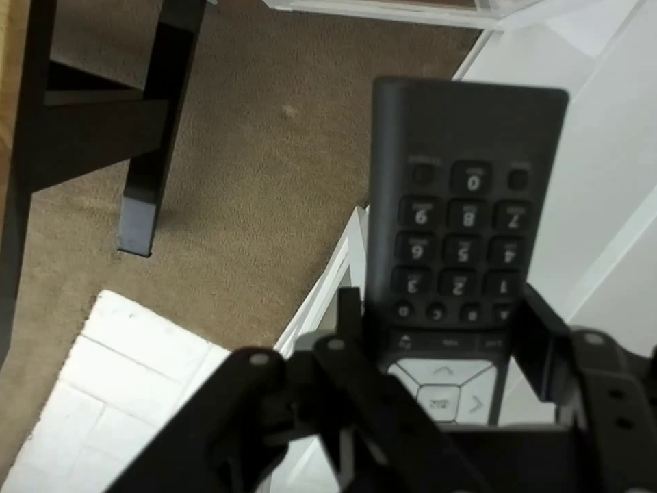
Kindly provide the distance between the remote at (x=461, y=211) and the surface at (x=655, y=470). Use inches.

2.9 in

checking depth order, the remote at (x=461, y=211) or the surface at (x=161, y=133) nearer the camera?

the remote at (x=461, y=211)

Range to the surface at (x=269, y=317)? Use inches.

52.6 in

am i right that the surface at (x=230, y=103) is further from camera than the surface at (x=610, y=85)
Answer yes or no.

yes

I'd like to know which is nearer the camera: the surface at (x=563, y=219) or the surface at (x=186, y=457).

the surface at (x=186, y=457)

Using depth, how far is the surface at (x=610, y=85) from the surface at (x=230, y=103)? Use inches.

31.4 in

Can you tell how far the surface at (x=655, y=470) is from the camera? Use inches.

2.8 in

